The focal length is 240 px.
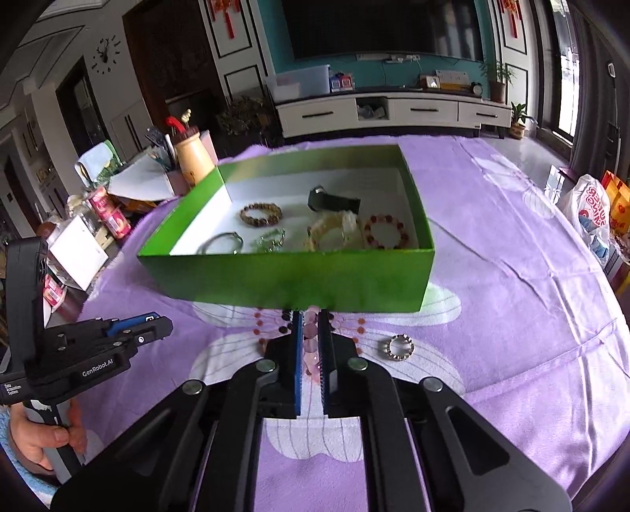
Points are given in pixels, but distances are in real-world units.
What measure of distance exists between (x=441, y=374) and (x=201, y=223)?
1.095 ft

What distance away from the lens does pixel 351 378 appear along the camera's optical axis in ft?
0.237

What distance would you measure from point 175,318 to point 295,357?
21.3cm

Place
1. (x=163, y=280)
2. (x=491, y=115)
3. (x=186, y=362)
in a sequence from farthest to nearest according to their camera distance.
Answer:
(x=491, y=115) → (x=163, y=280) → (x=186, y=362)

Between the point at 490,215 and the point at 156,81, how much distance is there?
3040 millimetres

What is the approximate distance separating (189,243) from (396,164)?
0.296 meters

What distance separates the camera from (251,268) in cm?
18.2

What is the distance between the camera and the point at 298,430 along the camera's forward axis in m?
0.141

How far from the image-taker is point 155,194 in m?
0.408

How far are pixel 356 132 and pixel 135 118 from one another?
7.824 ft

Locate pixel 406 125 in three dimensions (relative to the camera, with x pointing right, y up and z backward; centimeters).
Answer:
(73.8, 101.8, -158.6)

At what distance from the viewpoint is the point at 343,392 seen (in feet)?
0.222

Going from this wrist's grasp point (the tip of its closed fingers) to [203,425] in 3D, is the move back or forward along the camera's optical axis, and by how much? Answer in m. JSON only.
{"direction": "back", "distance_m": 0.076}

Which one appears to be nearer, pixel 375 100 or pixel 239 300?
pixel 239 300

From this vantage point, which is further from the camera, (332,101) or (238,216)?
(332,101)

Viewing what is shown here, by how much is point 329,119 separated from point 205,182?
1632 millimetres

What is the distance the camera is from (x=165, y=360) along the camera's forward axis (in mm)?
197

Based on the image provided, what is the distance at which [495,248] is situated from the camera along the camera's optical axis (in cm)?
21.7

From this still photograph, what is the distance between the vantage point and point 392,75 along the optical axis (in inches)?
60.46

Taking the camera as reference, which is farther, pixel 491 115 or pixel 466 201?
pixel 491 115

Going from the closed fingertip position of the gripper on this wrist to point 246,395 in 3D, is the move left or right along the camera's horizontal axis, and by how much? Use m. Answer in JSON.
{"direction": "left", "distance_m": 0.020}

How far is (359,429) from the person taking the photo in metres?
0.134

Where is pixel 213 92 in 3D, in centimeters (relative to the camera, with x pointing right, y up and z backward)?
(-148.1, 245.8, -282.6)

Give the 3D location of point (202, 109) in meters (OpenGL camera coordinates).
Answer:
(-1.622, 2.191, -2.875)

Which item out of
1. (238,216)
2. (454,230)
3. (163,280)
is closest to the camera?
(163,280)

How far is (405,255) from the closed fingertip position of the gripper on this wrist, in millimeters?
71

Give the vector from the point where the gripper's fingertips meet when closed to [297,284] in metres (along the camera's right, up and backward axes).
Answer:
(-0.012, 0.014, -0.058)
